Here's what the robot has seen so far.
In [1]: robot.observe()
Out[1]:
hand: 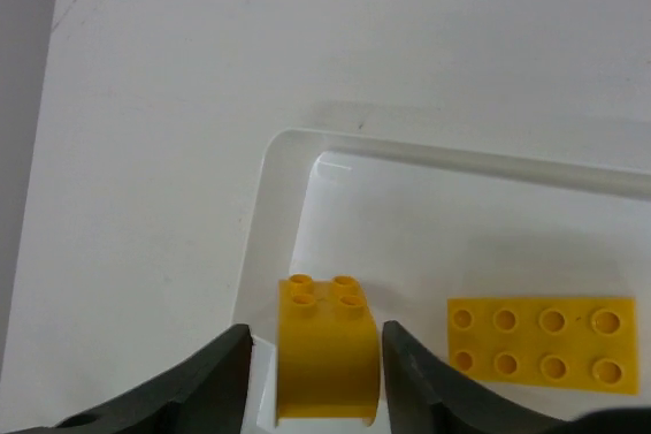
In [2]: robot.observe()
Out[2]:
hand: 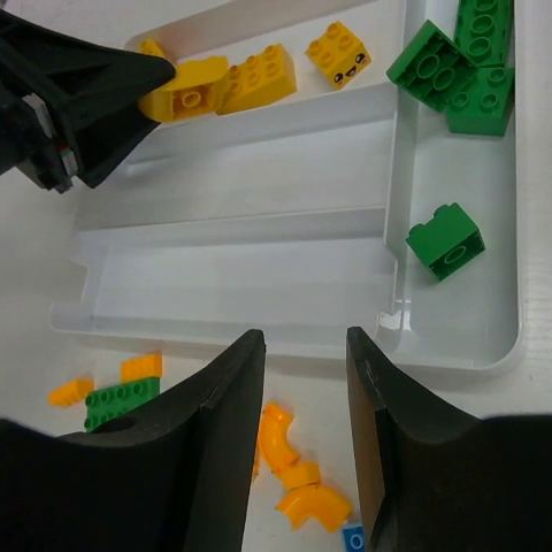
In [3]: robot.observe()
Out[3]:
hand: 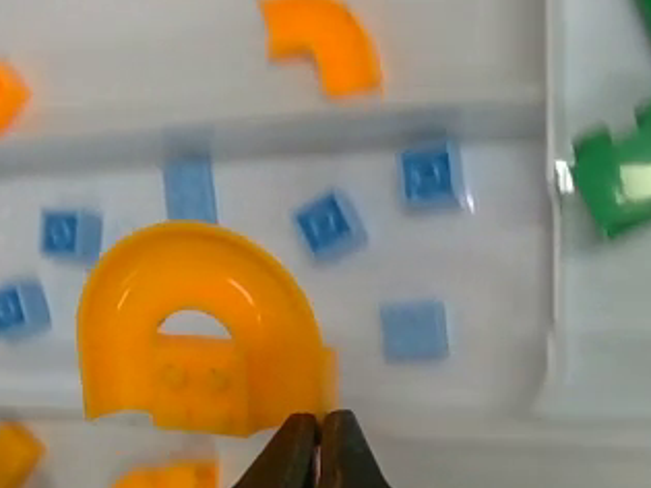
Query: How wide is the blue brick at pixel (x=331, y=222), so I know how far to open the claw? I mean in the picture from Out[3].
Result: 0.7in
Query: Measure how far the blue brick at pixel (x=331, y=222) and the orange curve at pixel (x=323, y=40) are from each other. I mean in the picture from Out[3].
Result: 2.1in
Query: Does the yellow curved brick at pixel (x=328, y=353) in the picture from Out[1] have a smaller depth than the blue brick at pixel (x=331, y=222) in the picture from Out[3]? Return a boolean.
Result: true
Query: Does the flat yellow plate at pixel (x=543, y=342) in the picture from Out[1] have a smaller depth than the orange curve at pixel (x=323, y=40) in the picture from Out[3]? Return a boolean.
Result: true
